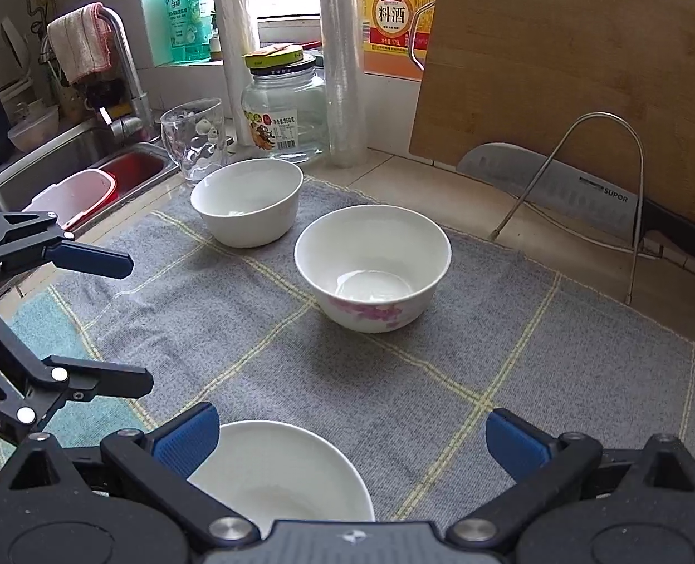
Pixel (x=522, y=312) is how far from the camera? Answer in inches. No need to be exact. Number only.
12
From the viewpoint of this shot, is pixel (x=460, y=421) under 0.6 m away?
yes
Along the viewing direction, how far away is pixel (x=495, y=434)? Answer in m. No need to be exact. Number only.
0.12
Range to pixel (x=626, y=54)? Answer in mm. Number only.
249
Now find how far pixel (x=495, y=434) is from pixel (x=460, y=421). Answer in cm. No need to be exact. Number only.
13
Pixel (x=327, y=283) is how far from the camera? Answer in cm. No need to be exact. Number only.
32
